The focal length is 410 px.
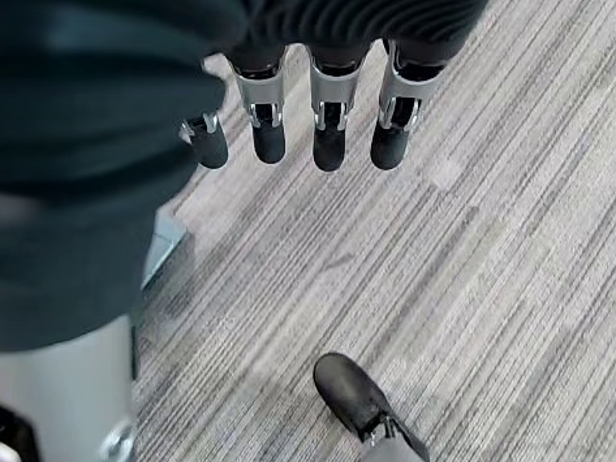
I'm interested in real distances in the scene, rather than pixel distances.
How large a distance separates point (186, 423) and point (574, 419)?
493mm

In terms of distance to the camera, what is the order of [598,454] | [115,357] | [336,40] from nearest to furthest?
[115,357], [336,40], [598,454]

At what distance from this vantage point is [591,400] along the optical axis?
0.51 metres

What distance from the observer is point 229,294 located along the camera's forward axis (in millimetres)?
586

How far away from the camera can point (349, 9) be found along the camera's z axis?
0.09 meters

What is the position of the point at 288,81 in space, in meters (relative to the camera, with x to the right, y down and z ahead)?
(-0.031, -0.243, 0.668)

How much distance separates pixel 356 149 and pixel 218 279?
28.3 cm

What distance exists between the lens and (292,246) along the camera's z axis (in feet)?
1.94

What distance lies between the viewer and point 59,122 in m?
0.04

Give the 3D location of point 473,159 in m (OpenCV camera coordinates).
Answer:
(0.240, -0.103, 0.600)

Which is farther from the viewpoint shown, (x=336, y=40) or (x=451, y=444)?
(x=451, y=444)

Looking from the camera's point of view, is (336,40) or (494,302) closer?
(336,40)

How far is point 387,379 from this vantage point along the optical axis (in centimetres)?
53.7

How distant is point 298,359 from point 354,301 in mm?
110

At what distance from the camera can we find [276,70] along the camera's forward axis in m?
0.14

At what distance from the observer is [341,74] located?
141 millimetres

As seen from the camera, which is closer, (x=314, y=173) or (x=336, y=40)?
(x=336, y=40)

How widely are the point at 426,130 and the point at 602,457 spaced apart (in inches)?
18.67

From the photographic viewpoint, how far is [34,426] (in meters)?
0.06

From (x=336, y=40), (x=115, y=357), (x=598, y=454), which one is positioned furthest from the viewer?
(x=598, y=454)

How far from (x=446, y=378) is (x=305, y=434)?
19.5 centimetres

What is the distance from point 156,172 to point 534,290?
591 mm

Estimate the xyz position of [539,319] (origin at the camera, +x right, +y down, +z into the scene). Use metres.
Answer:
(0.302, 0.116, 0.540)
